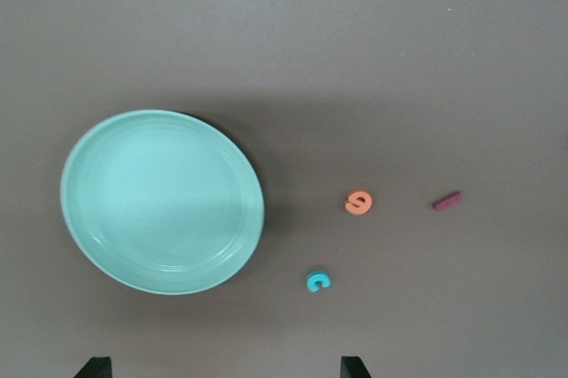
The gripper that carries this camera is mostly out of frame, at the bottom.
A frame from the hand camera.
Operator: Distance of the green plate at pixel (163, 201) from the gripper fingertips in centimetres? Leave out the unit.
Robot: 26.3
